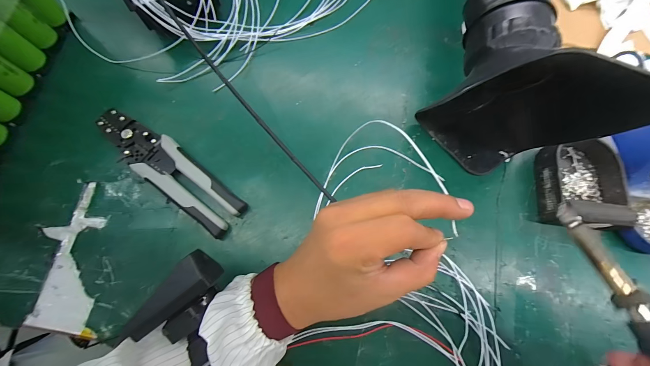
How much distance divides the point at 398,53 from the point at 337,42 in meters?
0.083

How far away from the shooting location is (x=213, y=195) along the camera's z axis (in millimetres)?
295

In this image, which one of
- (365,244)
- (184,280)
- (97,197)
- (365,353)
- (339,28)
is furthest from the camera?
(339,28)

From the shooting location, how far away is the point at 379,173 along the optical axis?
0.318 metres

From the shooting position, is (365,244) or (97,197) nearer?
(365,244)

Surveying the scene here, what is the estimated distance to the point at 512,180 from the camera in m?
0.318

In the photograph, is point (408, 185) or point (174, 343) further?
point (408, 185)

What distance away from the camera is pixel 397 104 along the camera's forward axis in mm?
347

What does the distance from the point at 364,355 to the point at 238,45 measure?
1.274ft

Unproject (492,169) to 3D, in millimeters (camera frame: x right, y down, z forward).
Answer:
(196, -16, 319)

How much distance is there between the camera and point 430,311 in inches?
10.89

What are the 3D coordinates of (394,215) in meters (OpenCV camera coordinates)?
(0.043, 0.020, 0.168)

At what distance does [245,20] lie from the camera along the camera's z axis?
0.358 m

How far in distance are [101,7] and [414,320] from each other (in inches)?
24.57

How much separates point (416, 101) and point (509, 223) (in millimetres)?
179

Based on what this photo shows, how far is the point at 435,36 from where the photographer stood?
372 mm

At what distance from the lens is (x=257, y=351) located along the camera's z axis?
0.195 meters

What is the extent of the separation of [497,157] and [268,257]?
28.5 centimetres

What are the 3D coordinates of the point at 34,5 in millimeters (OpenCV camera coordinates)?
(-355, -216, 334)

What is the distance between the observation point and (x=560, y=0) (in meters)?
0.380

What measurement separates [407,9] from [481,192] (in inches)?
10.78

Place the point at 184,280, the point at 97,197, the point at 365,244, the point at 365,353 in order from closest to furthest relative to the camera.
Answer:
the point at 365,244, the point at 184,280, the point at 365,353, the point at 97,197

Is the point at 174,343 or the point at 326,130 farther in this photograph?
the point at 326,130
